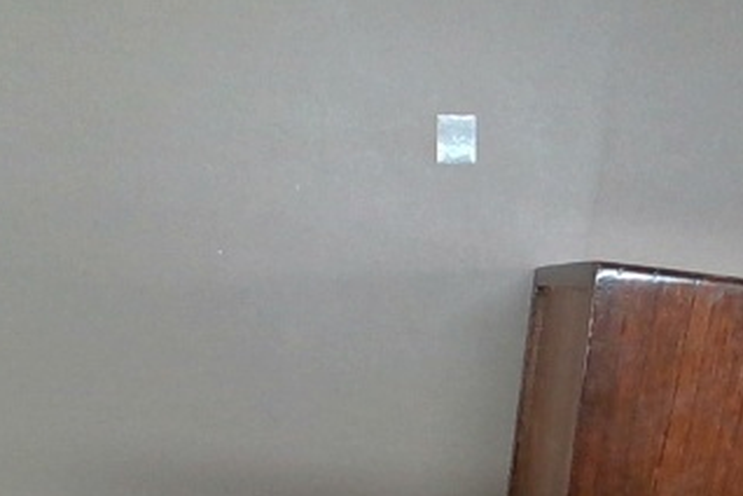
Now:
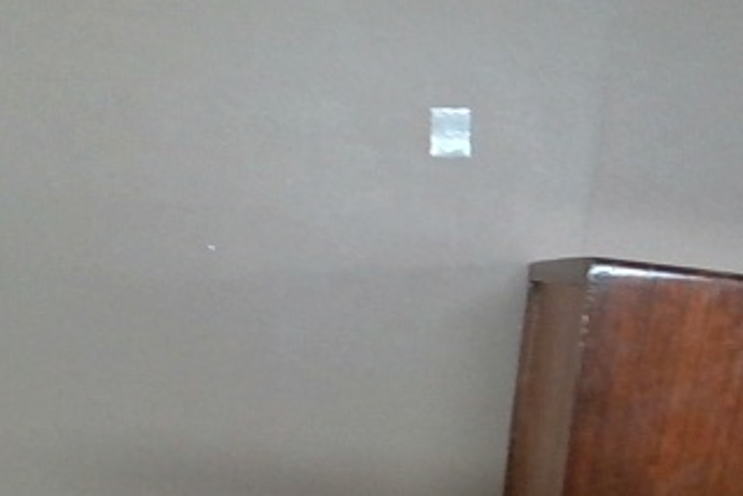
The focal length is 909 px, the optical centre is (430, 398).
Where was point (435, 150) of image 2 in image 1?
[442, 156]
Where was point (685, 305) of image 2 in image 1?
[690, 309]
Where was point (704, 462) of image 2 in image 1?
[708, 464]
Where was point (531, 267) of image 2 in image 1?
[537, 272]
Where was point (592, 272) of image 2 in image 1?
[597, 277]
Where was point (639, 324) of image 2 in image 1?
[644, 327]
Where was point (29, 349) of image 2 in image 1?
[38, 352]
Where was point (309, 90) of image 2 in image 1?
[317, 96]
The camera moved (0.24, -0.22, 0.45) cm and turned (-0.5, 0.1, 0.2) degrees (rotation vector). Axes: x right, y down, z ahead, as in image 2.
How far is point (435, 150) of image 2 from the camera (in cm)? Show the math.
Match in image 1: (442, 156)
Lens distortion: small
With the camera's turn undone = (442, 156) rotated by (0.5, -0.1, -0.2) degrees = (440, 147)
Parallax in x = 440 − 435 = 5 px, too small to triangulate
Depth by eye ≈ 56.9 cm
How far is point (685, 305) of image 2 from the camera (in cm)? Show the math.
Match in image 1: (690, 309)
Lens distortion: small
With the camera's turn undone = (690, 309) rotated by (0.5, -0.1, -0.2) degrees = (688, 300)
Parallax in y = 300 − 305 = -5 px, too small to triangulate
Depth by eye ≈ 37.5 cm
